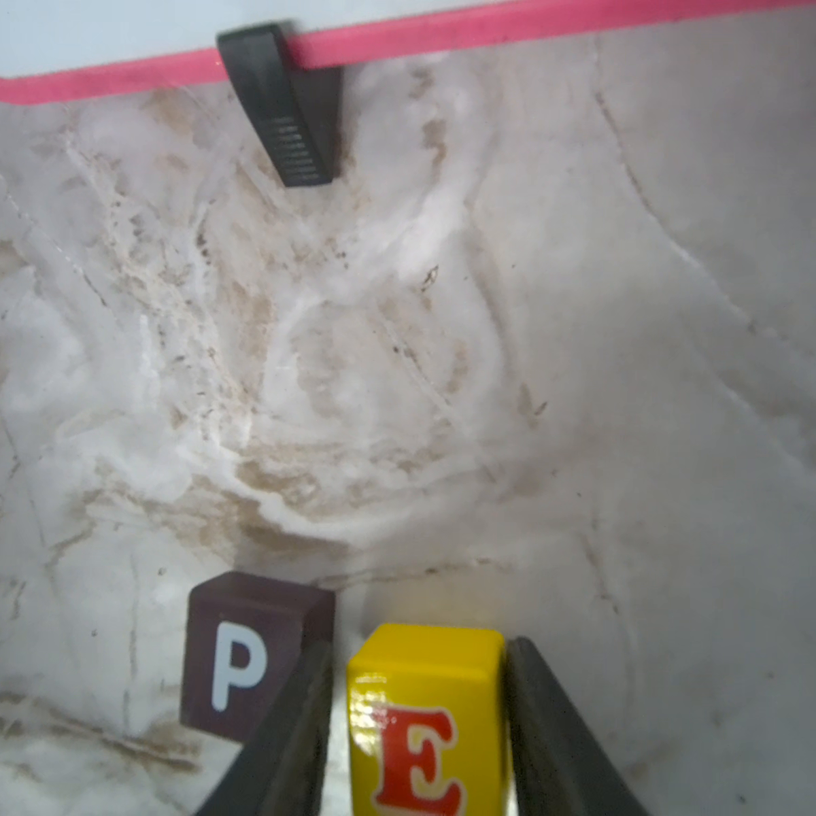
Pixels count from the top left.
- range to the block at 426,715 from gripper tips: 14 mm
